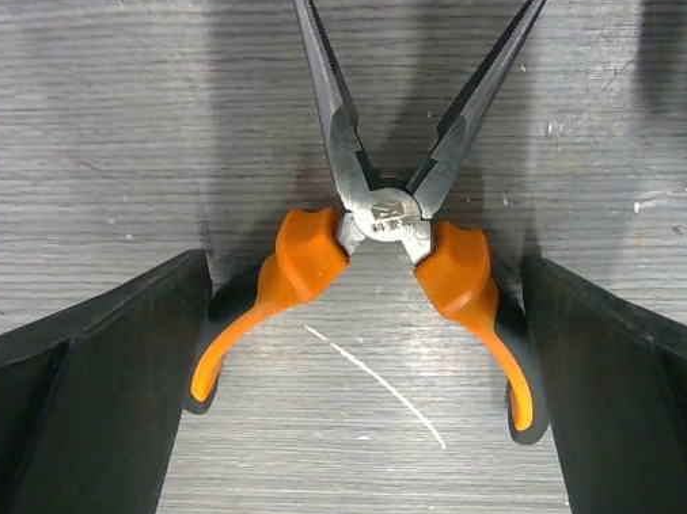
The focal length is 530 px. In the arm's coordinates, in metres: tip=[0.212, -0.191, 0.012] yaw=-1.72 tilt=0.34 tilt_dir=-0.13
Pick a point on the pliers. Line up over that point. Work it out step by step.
Pliers: pixel (383, 209)
Where the gripper would land: (365, 260)
Gap right in the picture ≈ 0.005 m
Gap up in the picture ≈ 0.029 m
Picture right, in the arm's axes = (cos(yaw), sin(yaw)) = (cos(-1.72), sin(-1.72)) = (-0.149, -0.989)
Picture up, in the arm's axes = (-sin(yaw), cos(yaw)) = (0.989, -0.149)
Move = gap right × picture right + gap up × picture up = 0.005 × (-0.149, -0.989) + 0.029 × (0.989, -0.149) = (0.028, -0.009) m
New position = tip + move = (0.212, -0.191) + (0.028, -0.009) = (0.240, -0.200) m
Length of the move = √(0.028² + (-0.009)²) = 0.029 m
Already lined up (within 0.02 m)? 0.029 ≥ 0.02, so no
